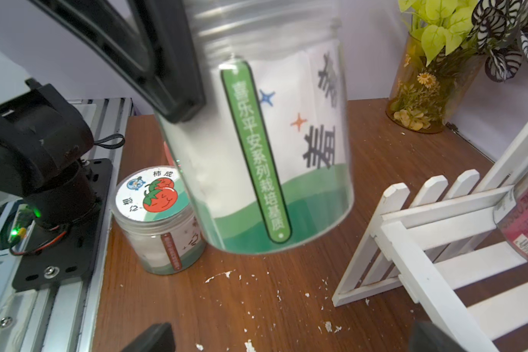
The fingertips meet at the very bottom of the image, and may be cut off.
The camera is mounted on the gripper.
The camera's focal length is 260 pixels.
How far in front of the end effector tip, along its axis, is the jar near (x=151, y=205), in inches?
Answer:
Roughly 6.9 inches.
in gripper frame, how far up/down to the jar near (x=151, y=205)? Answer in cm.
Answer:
Move 4.6 centimetres down.
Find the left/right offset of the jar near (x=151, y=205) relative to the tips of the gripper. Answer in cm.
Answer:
It comes to 14.7 centimetres left.
